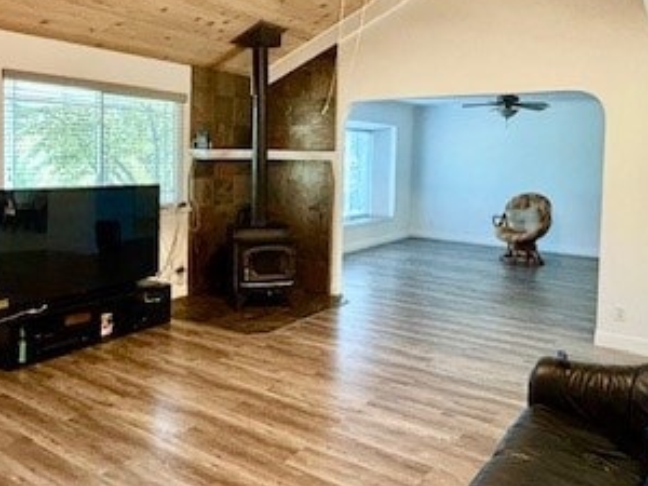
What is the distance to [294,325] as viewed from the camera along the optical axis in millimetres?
5007

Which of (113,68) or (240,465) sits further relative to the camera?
(113,68)

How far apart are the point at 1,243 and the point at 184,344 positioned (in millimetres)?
1454

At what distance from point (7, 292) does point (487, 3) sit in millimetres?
4179

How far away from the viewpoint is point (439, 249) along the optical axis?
348 inches

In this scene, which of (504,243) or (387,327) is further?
(504,243)

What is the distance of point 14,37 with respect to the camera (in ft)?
13.4

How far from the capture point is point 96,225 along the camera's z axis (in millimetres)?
4404

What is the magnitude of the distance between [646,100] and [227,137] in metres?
3.83

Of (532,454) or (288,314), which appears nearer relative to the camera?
(532,454)

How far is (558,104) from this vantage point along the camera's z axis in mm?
8251

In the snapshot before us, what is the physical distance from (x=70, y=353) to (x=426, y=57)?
369 cm

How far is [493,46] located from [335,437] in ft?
10.8

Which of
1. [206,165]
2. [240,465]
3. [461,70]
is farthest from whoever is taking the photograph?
[206,165]

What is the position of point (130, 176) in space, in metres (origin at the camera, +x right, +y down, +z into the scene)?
(-1.72, -0.63, 5.16)

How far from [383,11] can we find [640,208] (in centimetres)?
273

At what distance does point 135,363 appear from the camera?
408cm

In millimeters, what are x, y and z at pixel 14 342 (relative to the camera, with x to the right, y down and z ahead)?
(-2013, 615, 3912)

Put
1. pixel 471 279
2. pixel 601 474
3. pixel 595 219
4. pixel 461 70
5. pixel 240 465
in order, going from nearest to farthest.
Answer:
1. pixel 601 474
2. pixel 240 465
3. pixel 461 70
4. pixel 471 279
5. pixel 595 219

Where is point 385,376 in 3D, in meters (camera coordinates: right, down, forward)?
(0.41, 0.85, 3.95)

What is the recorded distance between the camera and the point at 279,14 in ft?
15.7

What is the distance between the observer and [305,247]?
20.0 ft

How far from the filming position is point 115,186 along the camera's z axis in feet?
14.8
